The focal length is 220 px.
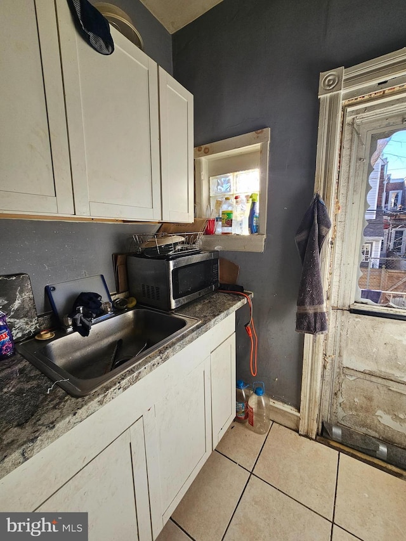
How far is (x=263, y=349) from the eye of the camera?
5.16 ft

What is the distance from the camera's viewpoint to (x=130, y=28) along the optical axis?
1020 millimetres

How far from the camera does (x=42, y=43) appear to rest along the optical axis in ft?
2.32

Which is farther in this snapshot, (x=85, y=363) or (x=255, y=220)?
(x=255, y=220)

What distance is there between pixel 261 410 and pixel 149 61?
7.08 ft

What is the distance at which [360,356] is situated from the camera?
52.8 inches

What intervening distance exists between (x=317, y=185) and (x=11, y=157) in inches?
53.0

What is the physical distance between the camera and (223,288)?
1580mm

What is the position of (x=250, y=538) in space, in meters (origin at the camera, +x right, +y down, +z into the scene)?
(0.22, 1.21, 0.99)

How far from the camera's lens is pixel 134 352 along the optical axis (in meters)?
1.17

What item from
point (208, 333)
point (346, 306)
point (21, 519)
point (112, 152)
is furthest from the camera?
point (346, 306)

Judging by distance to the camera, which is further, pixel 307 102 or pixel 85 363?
pixel 307 102

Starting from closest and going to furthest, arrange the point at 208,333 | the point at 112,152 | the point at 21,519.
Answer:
the point at 21,519
the point at 112,152
the point at 208,333

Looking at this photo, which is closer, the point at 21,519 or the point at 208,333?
the point at 21,519

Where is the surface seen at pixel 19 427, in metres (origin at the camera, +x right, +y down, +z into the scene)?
(-0.43, 0.37, 0.52)

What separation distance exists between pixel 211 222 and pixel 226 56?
1.09 m

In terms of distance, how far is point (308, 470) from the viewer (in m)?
1.26

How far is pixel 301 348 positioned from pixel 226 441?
79cm

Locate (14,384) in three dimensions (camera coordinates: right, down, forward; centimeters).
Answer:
(-58, 35, 68)

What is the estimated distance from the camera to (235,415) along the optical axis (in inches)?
61.2

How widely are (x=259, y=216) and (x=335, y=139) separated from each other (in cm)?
56

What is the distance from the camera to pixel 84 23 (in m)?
0.78

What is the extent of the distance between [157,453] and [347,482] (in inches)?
44.1
